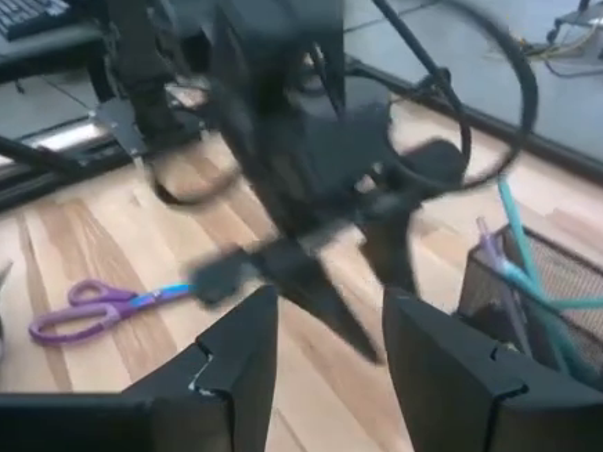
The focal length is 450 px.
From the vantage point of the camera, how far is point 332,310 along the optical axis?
260mm

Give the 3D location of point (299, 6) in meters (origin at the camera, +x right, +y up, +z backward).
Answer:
(-0.001, 0.107, -0.217)

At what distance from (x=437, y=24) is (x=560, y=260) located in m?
3.69

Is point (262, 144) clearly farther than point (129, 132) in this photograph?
No

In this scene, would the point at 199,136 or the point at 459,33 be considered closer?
the point at 199,136

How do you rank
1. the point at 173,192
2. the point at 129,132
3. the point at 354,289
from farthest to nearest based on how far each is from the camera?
1. the point at 129,132
2. the point at 173,192
3. the point at 354,289

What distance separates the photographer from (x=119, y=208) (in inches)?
22.39

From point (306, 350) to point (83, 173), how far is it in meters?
0.43

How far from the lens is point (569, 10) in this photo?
3129mm

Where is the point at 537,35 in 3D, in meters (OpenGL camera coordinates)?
(1.595, 1.292, -3.059)

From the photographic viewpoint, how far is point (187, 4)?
280 millimetres

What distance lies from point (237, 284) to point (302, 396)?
0.16 meters

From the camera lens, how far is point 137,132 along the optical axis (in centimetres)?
66.8

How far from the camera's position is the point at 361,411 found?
0.34 m

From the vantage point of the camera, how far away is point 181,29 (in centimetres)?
26.9

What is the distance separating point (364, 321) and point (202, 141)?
0.40 meters

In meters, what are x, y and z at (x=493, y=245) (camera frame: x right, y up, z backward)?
(0.136, -0.014, -0.323)

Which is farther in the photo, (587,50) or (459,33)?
(459,33)

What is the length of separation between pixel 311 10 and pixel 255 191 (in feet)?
0.36

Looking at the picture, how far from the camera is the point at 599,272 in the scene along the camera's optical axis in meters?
0.30

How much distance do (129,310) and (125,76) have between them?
317 mm

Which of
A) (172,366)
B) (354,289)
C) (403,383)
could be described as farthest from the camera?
(354,289)

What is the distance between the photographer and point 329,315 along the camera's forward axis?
0.857 ft
